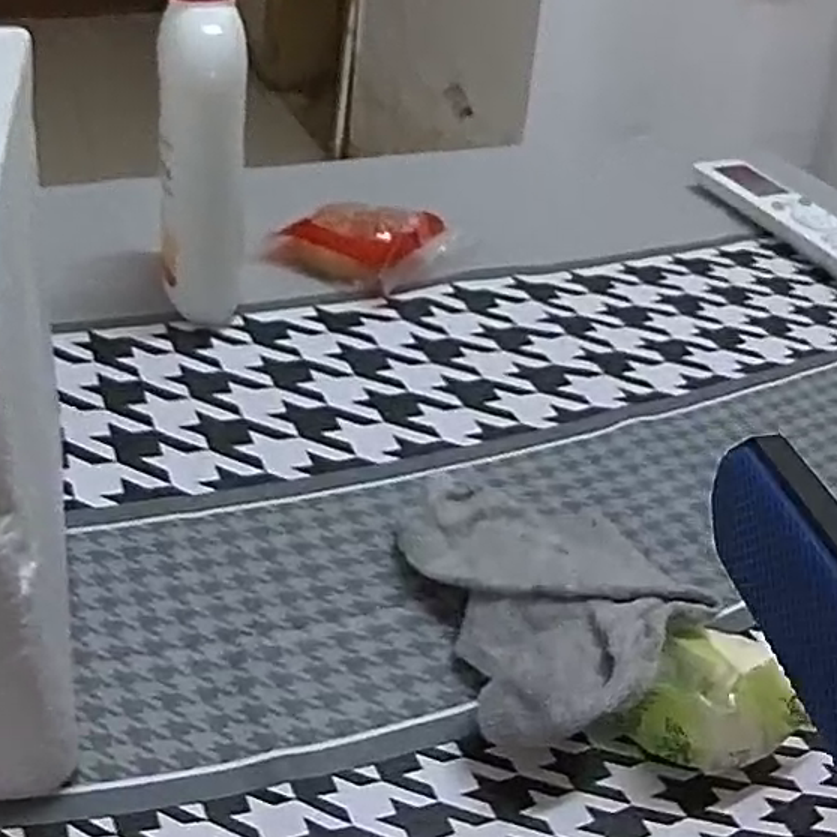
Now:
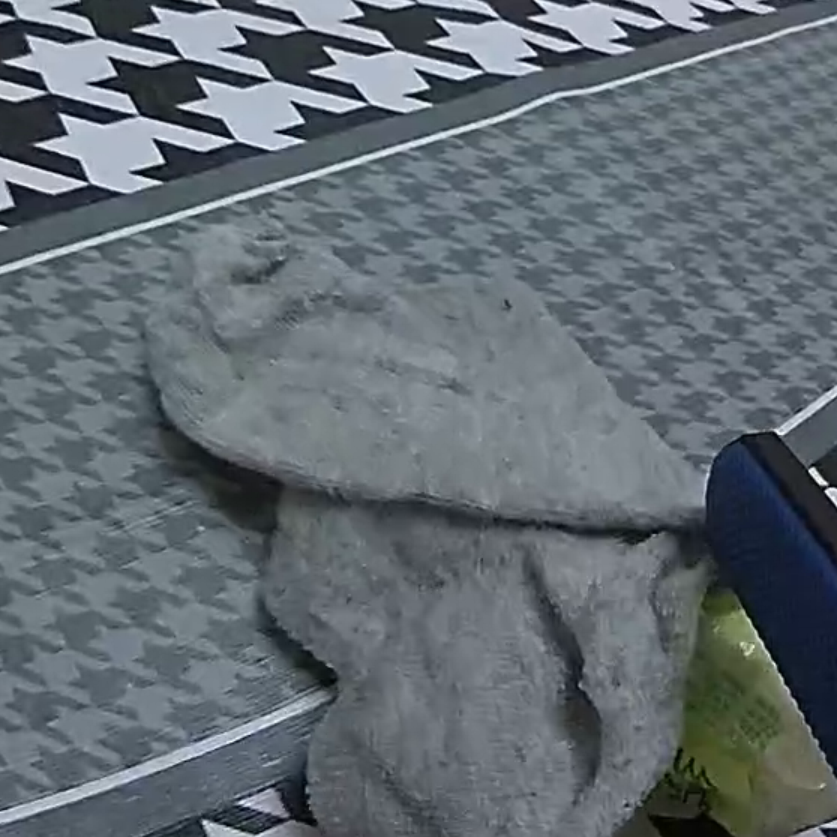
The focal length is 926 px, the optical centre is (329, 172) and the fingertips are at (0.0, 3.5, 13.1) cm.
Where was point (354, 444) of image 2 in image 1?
[508, 569]
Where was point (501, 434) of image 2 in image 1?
[581, 565]
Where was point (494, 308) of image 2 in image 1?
[585, 524]
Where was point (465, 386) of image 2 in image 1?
[565, 549]
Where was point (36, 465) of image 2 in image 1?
[332, 589]
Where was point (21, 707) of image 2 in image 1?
[321, 698]
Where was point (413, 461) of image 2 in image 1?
[536, 573]
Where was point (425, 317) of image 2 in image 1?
[547, 524]
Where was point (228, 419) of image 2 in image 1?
[441, 563]
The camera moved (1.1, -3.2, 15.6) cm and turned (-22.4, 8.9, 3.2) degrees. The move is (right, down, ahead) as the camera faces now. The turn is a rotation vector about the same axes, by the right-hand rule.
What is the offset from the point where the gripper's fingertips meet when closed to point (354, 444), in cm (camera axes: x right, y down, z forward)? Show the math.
In image 1: (508, 569)
Lens distortion: too large to triangulate
Depth ≈ 13.7 cm
Right of the camera = (x − centre x) × depth / focal length = (354 − 329) × 13.7 / 926 = 0.4 cm
Down from the camera = (y − centre y) × depth / focal length = (444 − 172) × 13.7 / 926 = 4.0 cm
From the fingertips = (right, down, depth) − fingertips = (0.4, 4.0, 13.7) − (0.0, 3.5, 13.1) = (0.4, 0.5, 0.6) cm
Between the fingers? yes
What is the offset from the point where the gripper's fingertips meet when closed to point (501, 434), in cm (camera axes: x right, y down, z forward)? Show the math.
In image 1: (581, 565)
Lens distortion: too large to triangulate
Depth ≈ 13.6 cm
Right of the camera ≈ 2.6 cm
Down from the camera ≈ 4.0 cm
From the fingertips = (right, down, depth) − fingertips = (2.6, 4.0, 13.6) − (0.0, 3.5, 13.1) = (2.6, 0.5, 0.5) cm
Between the fingers? maybe
